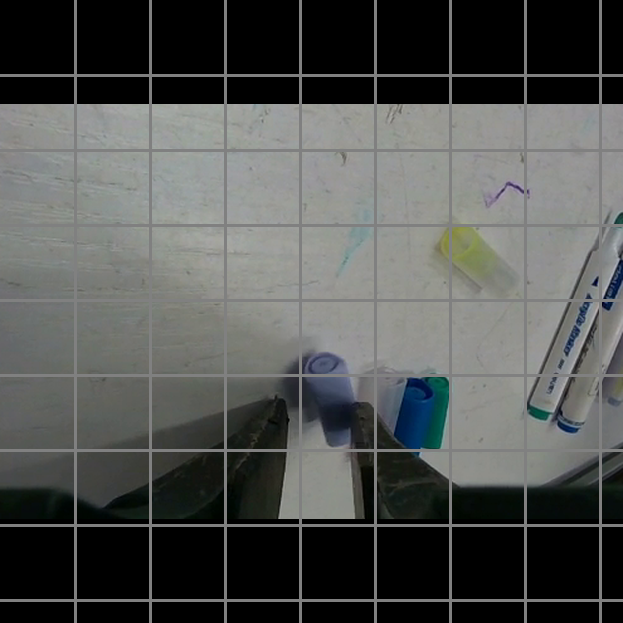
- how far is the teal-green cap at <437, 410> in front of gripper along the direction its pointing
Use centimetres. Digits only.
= 2.4
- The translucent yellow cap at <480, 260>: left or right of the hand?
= right
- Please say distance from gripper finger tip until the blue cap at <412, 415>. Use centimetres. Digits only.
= 4.5
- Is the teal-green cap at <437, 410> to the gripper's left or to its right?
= right
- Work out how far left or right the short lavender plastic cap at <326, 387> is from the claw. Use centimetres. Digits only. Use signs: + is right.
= 0.3
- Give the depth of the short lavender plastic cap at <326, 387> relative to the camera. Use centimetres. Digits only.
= 14.8
